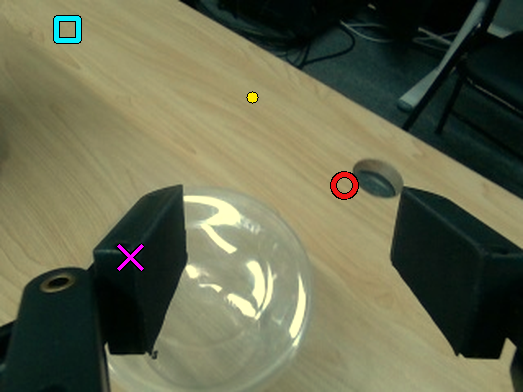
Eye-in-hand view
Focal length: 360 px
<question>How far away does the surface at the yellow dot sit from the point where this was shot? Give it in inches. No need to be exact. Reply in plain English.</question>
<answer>I'd say 16 in.</answer>
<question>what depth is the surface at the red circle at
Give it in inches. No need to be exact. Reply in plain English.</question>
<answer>The depth is 13 in.</answer>
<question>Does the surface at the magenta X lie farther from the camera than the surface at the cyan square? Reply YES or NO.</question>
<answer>NO</answer>
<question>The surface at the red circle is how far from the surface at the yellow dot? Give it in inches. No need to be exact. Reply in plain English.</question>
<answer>That's roughly 6 in.</answer>
